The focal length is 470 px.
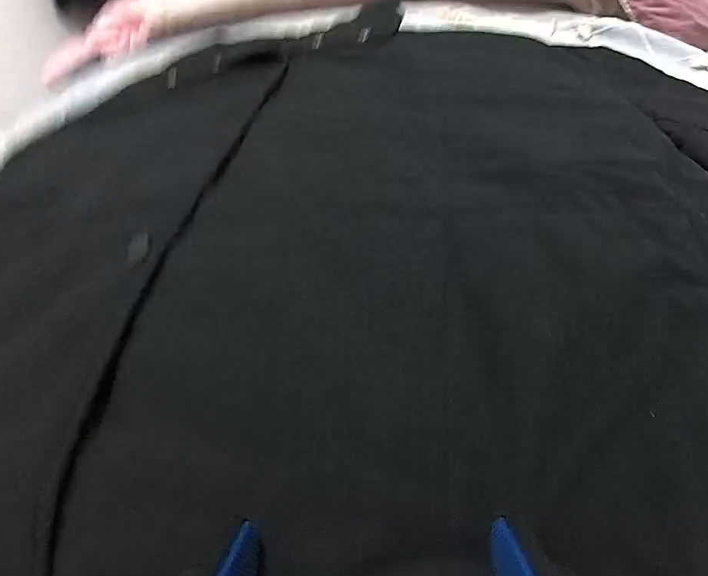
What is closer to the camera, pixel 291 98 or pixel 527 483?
pixel 527 483

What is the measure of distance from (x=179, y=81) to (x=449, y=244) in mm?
396

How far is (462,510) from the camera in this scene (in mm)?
102

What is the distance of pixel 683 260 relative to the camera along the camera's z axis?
15.7 centimetres

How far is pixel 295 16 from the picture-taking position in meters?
0.747

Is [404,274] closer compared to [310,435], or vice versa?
[310,435]

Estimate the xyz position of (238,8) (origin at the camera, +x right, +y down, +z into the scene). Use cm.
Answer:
(-21.6, -54.8, 78.0)

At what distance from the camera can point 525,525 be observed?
0.091 m

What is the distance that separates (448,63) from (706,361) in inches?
11.89

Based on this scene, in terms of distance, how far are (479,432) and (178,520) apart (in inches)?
3.39

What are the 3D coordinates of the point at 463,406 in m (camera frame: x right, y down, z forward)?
(0.030, 0.032, 0.125)

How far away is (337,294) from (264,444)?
6.3cm

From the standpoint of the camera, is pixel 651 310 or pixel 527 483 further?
pixel 651 310

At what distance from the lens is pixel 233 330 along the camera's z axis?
165mm

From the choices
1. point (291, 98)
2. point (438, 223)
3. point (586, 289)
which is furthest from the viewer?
point (291, 98)

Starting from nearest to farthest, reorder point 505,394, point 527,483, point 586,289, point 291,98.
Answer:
point 527,483
point 505,394
point 586,289
point 291,98

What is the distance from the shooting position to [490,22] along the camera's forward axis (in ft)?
1.783

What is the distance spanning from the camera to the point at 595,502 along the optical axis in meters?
0.096

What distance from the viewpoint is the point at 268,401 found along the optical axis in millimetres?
138

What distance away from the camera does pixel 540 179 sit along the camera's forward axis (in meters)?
0.209

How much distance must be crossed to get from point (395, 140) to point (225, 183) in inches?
3.72

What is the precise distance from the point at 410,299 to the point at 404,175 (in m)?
0.087

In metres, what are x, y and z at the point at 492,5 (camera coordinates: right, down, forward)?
(0.218, -0.497, 0.685)
